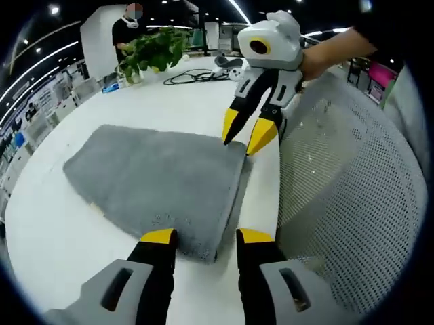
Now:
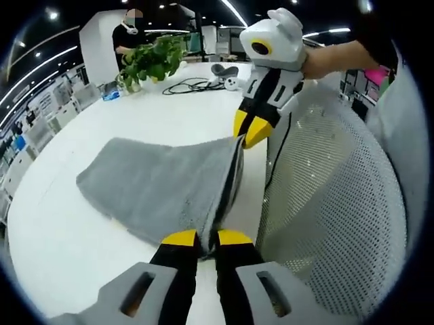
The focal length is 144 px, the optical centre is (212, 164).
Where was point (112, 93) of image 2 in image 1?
[111, 85]
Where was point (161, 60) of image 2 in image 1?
[163, 50]
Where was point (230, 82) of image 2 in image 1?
[235, 72]
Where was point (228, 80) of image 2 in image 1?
[233, 70]
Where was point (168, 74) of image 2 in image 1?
[170, 65]
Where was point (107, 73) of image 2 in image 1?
[108, 68]
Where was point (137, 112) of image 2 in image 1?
[137, 102]
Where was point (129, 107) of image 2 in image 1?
[128, 98]
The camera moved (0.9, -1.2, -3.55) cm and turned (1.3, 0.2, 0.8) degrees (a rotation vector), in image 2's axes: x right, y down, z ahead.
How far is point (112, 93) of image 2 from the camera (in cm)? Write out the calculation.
Same point in image 1: (111, 85)
Lens distortion: too large to triangulate
Depth ≈ 66.3 cm
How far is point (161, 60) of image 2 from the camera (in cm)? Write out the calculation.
Same point in image 1: (163, 50)
Lens distortion: too large to triangulate
Depth ≈ 51.0 cm
